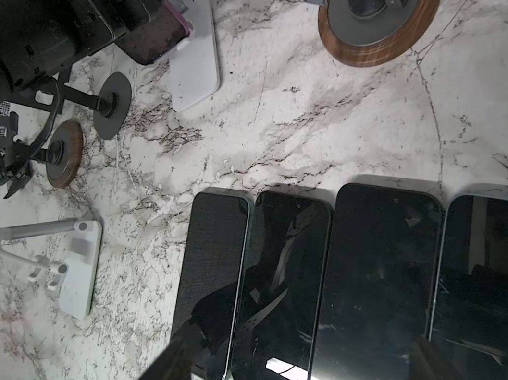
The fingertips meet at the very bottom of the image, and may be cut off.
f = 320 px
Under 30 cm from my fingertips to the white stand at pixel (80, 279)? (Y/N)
N.
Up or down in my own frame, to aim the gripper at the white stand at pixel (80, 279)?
Down.
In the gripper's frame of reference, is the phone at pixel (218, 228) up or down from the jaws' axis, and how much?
8.2 cm down.
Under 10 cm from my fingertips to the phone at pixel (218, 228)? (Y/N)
N.
